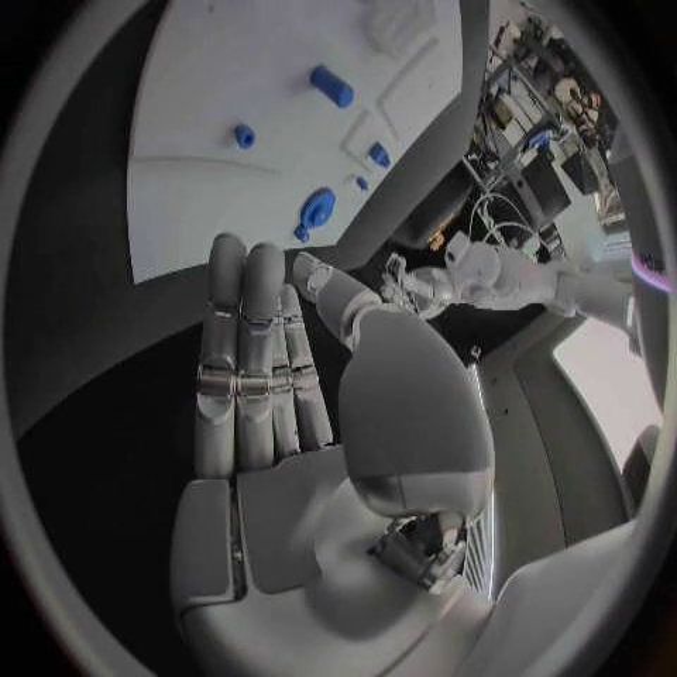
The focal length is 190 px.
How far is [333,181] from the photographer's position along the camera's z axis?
0.800ft

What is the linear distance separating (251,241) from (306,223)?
8.5 centimetres

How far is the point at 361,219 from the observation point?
43.8 cm

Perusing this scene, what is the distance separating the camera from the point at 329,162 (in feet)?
0.678

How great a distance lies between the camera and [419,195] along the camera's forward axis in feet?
1.820

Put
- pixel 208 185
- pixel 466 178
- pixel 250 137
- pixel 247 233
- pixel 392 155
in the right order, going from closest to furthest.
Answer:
pixel 250 137 < pixel 208 185 < pixel 247 233 < pixel 392 155 < pixel 466 178

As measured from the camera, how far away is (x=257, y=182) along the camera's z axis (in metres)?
0.164

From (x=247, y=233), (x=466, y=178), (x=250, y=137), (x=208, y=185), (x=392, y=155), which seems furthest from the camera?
(x=466, y=178)

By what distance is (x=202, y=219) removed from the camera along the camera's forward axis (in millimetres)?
148

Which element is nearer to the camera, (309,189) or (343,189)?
(309,189)

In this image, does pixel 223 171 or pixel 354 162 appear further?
pixel 354 162

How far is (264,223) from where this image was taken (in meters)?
0.219

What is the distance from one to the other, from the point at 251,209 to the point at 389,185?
1.113 ft

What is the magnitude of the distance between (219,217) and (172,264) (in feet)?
0.217

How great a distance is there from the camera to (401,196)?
1.550ft

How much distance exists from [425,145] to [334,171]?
260mm

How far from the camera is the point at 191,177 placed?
108mm

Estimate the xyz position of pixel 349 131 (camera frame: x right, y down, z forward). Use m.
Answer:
(0.019, -0.202, 0.179)

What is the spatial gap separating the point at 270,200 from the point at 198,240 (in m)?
0.091

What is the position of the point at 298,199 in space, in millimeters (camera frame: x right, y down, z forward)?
(-48, -150, 227)

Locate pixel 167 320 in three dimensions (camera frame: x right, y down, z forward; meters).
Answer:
(-0.241, -0.019, 0.210)

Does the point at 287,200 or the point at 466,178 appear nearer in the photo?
the point at 287,200

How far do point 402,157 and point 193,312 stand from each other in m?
0.447
